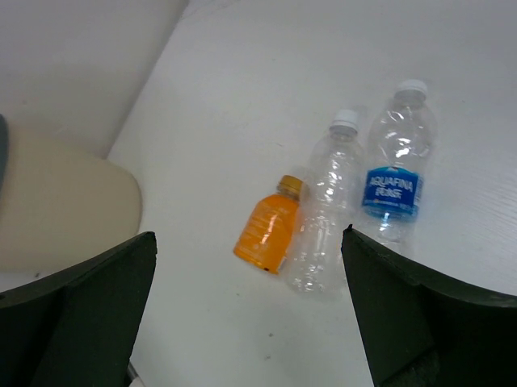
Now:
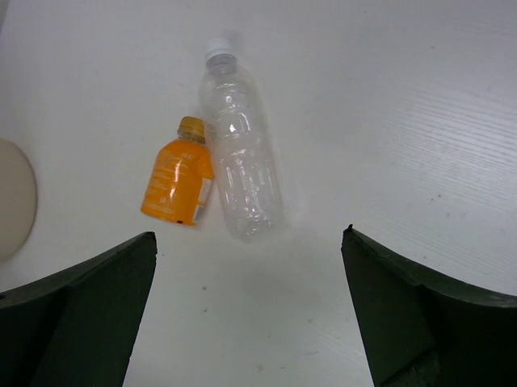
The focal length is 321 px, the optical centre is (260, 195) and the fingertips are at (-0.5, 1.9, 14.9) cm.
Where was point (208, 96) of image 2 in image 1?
[315, 160]
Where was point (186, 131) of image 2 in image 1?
[284, 187]
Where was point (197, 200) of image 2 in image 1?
[284, 252]
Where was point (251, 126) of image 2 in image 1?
[344, 195]
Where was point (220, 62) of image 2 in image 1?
[341, 132]
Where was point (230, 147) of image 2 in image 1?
[318, 211]
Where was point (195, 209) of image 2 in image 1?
[281, 260]
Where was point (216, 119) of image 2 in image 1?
[315, 183]
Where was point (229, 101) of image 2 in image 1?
[333, 169]
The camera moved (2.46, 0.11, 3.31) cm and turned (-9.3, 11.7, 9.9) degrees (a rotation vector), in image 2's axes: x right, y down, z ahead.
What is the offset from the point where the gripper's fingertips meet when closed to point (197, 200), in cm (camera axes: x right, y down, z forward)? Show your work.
Same point in image 1: (284, 252)
Lens distortion: small
Corrected for the turn = (284, 252) rotated by (9.3, -11.7, -9.9) degrees = (223, 200)
Parallax in x = 223 - 197 = 26 px
Pixels from centre = 223 - 260 = -37 px
Depth = (focal length * move right - pixels from centre * move ahead) / parallax = (321 * 2.46 - (-37) * 3.31) / 26 = (789.66 - (-122.47)) / 26 = 912.13 / 26 = 35.1 cm
Right of the camera = (x - centre x) * depth / focal length = (197 - 260) * 35.1 / 321 = -6.9 cm
Down from the camera = (y - centre y) * depth / focal length = (200 - 195) * 35.1 / 321 = 0.5 cm
From the fingertips = (right, down, depth) - fingertips = (-6.9, 0.5, 35.1) - (-0.5, 1.9, 14.9) = (-6.4, -1.4, 20.2) cm
Between the fingers? no
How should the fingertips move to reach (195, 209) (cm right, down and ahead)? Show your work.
Same point in image 1: (281, 260)
Lens distortion: small
Corrected for the turn = (281, 260) rotated by (9.3, -11.7, -9.9) degrees = (222, 208)
Parallax in x = 222 - 195 = 27 px
Pixels from centre = 222 - 260 = -38 px
Depth = (focal length * move right - pixels from centre * move ahead) / parallax = (321 * 2.46 - (-38) * 3.31) / 27 = (789.66 - (-125.78)) / 27 = 915.44 / 27 = 33.9 cm
Right of the camera = (x - centre x) * depth / focal length = (195 - 260) * 33.9 / 321 = -6.9 cm
Down from the camera = (y - centre y) * depth / focal length = (209 - 195) * 33.9 / 321 = 1.5 cm
From the fingertips = (right, down, depth) - fingertips = (-6.9, 1.5, 33.9) - (-0.5, 1.9, 14.9) = (-6.4, -0.4, 19.0) cm
Between the fingers? no
